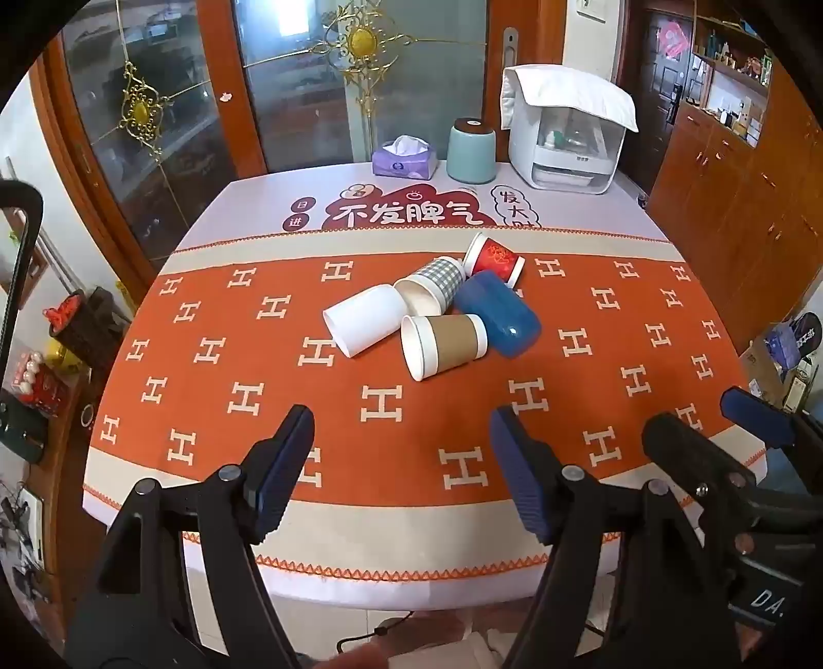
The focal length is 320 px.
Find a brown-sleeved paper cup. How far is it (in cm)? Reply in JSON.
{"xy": [438, 345], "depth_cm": 33.7}
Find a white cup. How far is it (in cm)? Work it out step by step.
Position in the image: (364, 319)
Edge pixels: (354, 294), (379, 340)
Apparent span = √((379 − 354)² + (340 − 294)²) = 52 px
True span ≈ 6.3 cm
Distance = focal length × true span / apparent span = 320 × 6.3 / 52 = 38.8 cm
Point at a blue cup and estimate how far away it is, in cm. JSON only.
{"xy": [513, 326], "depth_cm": 35.7}
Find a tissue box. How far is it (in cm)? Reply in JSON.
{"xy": [418, 165], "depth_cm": 65.0}
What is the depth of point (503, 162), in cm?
76.2
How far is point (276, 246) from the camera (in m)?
0.543
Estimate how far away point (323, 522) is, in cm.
27.4
